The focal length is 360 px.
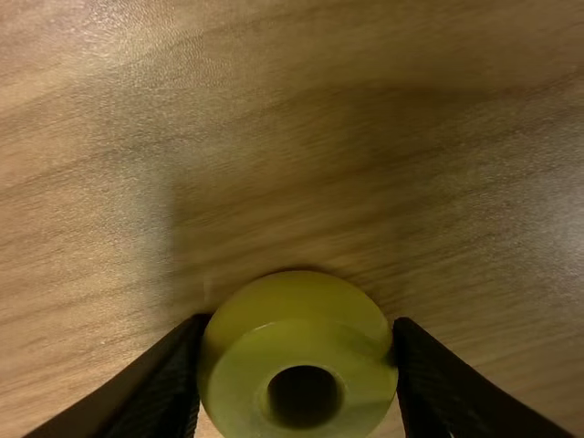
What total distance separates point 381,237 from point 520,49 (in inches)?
1.94

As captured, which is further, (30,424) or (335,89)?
(30,424)

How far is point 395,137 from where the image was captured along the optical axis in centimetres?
7.8

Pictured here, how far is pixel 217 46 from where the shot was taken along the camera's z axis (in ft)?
0.227

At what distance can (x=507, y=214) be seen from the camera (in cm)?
8.7

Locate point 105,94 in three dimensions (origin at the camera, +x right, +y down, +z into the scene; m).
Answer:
(-0.038, -0.025, 0.071)

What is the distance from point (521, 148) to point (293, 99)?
2.10 inches

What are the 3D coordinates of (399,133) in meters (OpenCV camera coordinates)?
(0.023, -0.018, 0.078)

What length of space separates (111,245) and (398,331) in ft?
0.230

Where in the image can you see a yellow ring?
[297,343]

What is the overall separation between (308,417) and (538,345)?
2.83 inches

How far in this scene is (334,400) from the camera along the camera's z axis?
78 mm

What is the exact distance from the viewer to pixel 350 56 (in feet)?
0.235

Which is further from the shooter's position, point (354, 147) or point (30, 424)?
point (30, 424)

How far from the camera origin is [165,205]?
80 mm

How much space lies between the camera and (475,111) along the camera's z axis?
7.7cm

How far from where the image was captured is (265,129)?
7.6 centimetres
